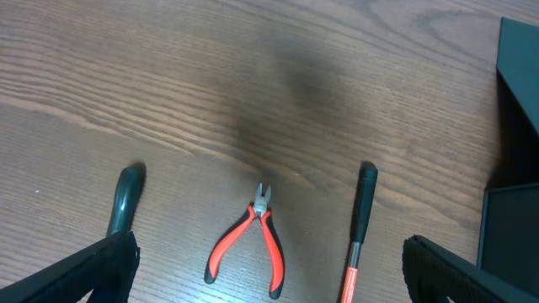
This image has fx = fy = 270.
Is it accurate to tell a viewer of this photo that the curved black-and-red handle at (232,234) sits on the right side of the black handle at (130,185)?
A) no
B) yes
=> B
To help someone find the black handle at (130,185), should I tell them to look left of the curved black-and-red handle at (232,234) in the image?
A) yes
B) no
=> A
